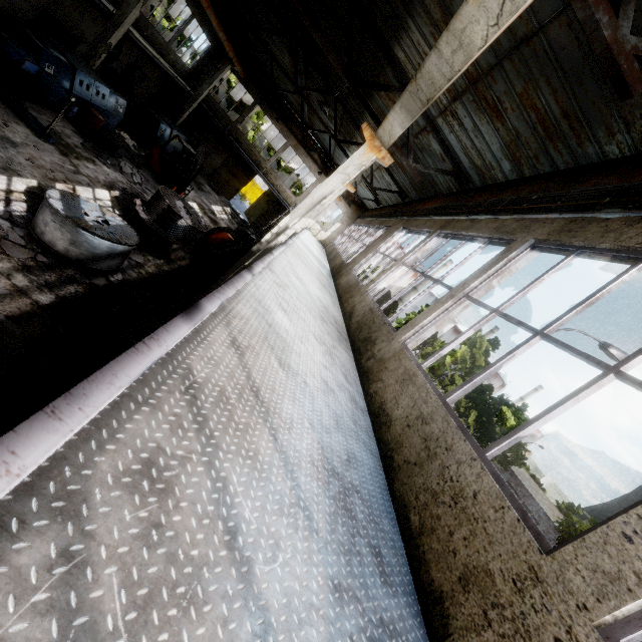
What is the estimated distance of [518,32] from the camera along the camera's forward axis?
518 cm

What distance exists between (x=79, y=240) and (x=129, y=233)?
1.46 m

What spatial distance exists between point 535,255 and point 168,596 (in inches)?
237

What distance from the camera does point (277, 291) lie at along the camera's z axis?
16.2 feet

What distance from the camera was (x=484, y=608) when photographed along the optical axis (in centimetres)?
200

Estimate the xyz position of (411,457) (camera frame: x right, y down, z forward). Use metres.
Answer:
(0.94, 1.42, 3.34)

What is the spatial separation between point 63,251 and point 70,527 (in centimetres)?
849

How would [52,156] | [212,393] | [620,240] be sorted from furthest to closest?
1. [52,156]
2. [620,240]
3. [212,393]

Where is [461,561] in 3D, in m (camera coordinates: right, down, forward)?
(1.00, 1.71, 2.29)

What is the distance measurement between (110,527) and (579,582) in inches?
94.6

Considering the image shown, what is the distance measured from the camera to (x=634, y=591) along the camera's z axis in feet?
5.39

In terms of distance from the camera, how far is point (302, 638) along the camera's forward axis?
1354 mm

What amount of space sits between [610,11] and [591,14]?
0.15m

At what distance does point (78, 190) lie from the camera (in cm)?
1034

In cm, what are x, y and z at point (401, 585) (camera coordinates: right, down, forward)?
(57, 185, 225)

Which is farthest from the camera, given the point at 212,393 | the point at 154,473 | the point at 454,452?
the point at 454,452

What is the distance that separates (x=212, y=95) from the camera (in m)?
28.9

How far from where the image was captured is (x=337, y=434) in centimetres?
311

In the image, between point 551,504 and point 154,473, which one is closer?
point 154,473

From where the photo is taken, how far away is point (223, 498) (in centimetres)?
151

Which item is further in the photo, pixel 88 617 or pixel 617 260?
pixel 617 260

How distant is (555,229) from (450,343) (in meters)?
2.39
